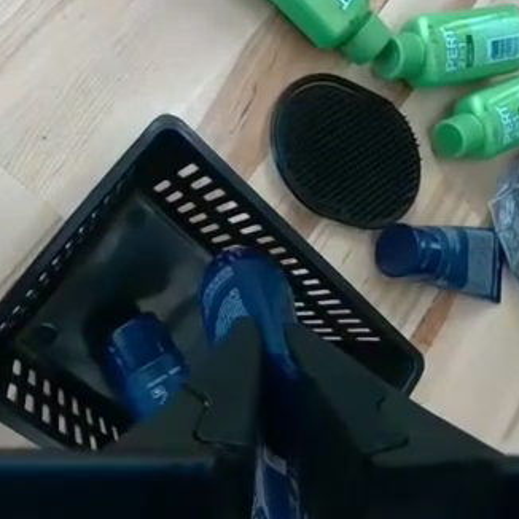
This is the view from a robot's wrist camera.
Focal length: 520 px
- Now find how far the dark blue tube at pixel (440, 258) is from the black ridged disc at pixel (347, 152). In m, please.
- 0.074 m.
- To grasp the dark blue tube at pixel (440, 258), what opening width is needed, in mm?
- 33 mm.
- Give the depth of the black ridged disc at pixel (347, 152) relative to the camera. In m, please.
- 0.268 m.
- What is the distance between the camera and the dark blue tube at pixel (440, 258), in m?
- 0.271 m.
